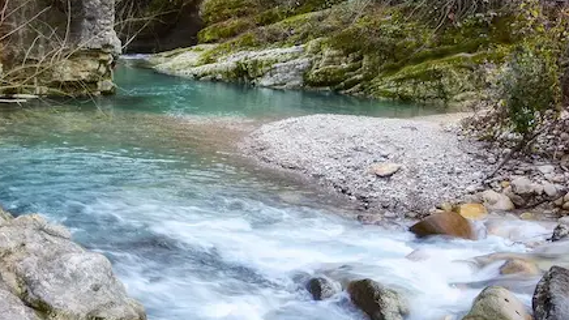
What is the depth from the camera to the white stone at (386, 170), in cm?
810.2
